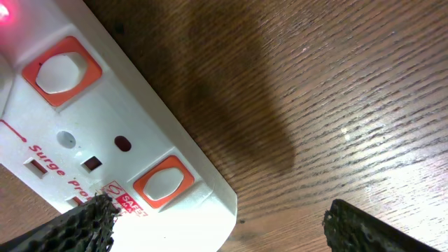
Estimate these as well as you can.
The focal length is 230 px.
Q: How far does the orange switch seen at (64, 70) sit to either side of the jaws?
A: 0.052 meters to the left
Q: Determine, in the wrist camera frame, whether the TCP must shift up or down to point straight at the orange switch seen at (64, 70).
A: up
